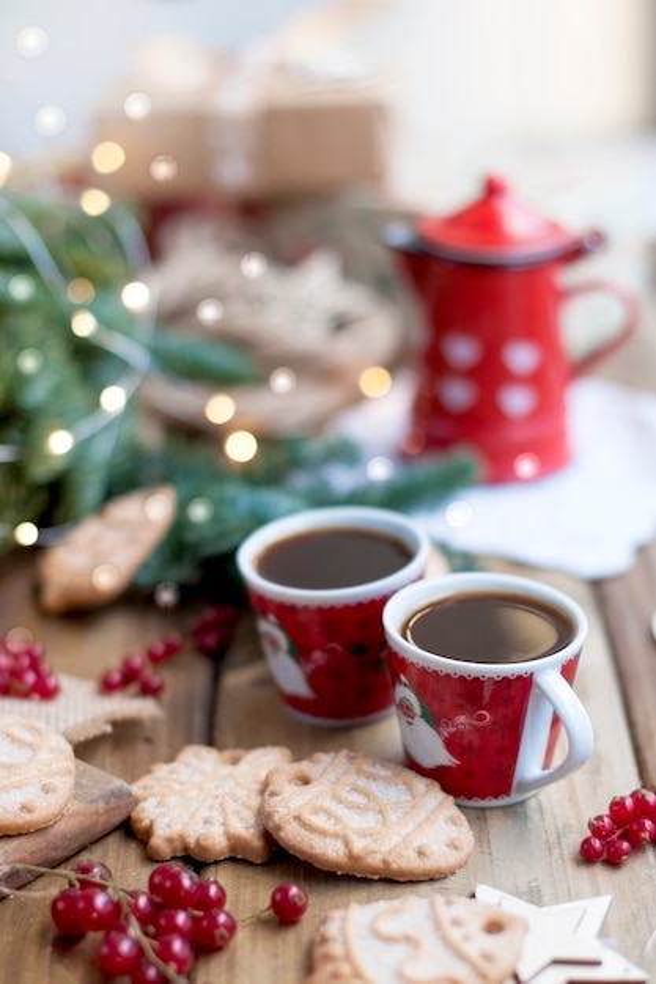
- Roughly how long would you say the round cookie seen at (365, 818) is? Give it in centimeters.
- About 8.1 cm.
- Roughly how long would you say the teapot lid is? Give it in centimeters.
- About 7.9 cm.
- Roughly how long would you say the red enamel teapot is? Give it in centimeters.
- About 15.3 cm.
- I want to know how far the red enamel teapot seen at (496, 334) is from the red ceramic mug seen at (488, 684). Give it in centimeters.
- About 30.1 cm.
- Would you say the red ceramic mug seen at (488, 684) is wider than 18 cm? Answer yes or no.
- No.
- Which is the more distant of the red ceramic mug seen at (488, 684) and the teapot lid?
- The teapot lid.
